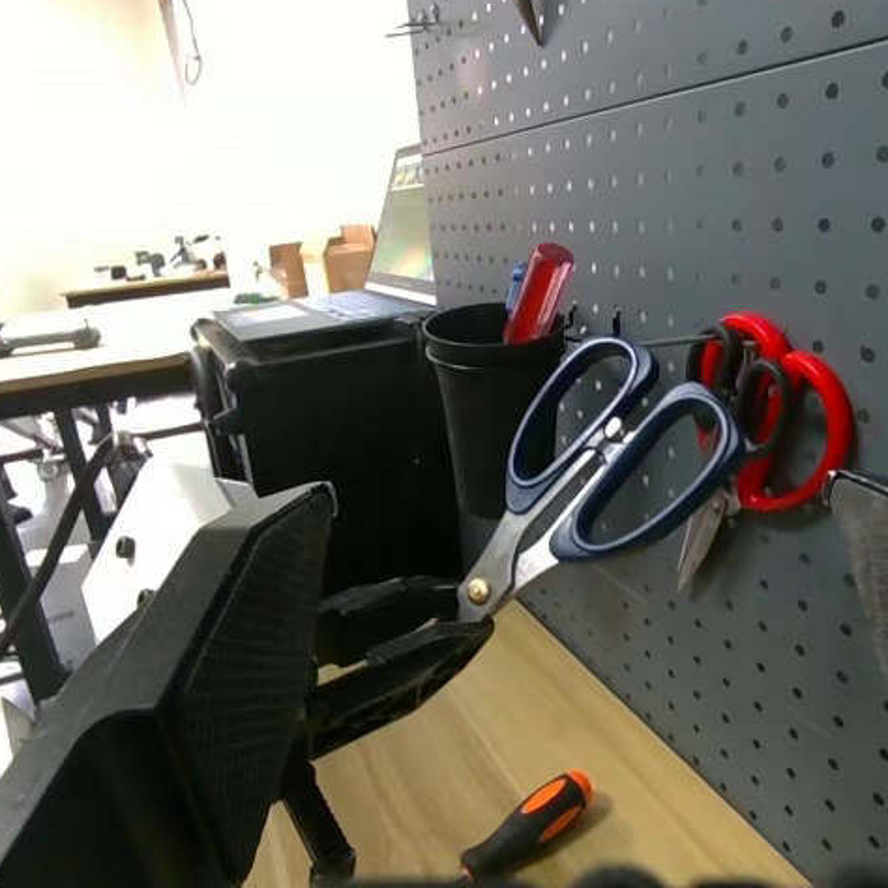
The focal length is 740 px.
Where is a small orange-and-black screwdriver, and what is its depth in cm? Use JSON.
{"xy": [527, 830], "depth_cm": 39.0}
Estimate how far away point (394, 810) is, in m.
0.432
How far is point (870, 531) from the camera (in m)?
0.096
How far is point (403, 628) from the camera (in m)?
0.258
